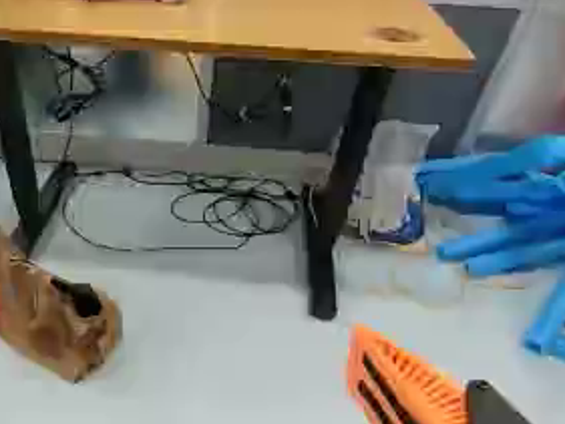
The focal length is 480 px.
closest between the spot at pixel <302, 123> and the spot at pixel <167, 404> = The spot at pixel <167, 404>.
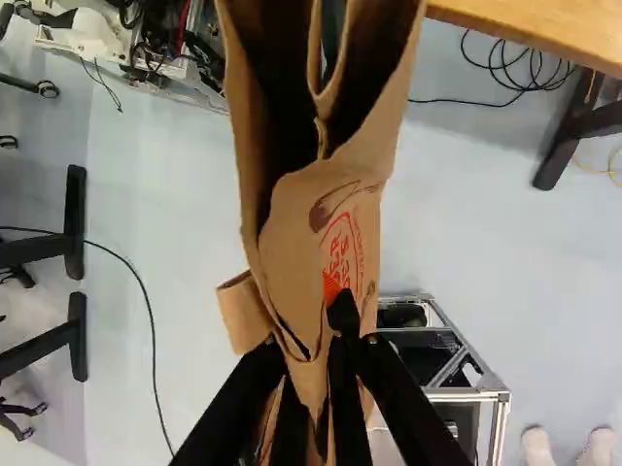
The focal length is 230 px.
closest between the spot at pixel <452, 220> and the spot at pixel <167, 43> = The spot at pixel <167, 43>.
